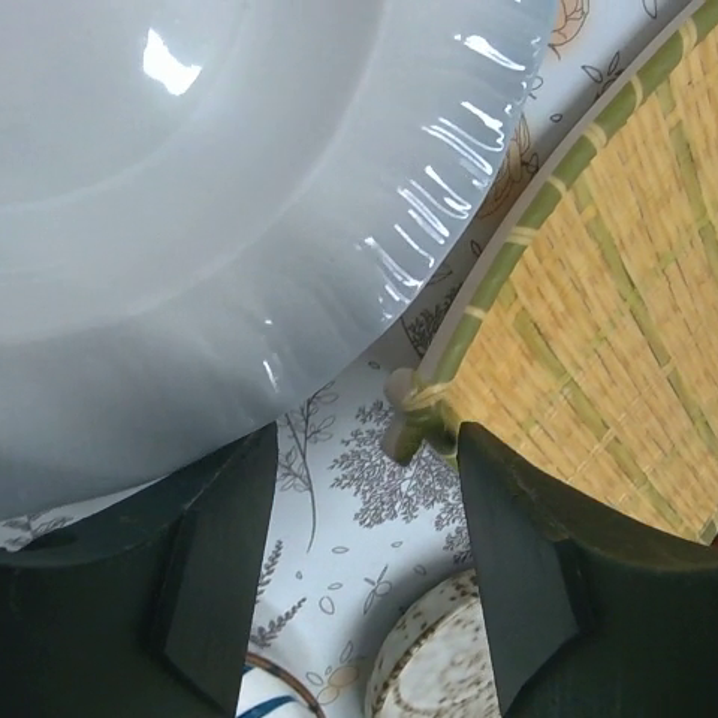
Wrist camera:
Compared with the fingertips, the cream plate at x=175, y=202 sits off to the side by 0.03 m to the left.
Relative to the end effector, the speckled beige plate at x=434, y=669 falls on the right.
